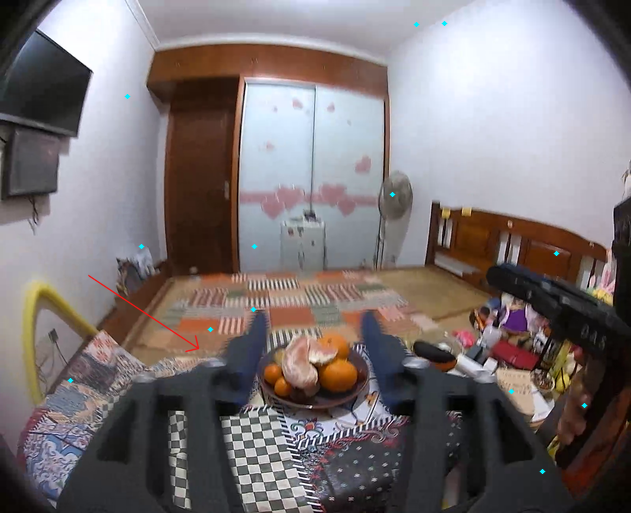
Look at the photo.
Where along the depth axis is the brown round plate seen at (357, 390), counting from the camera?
0.34 metres

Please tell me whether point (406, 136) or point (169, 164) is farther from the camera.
point (169, 164)

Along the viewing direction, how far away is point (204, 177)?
2.50 metres

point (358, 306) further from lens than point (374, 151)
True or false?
false

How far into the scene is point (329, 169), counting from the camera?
2.26 metres

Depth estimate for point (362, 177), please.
2.35 metres

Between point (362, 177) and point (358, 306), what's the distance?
1.64 metres

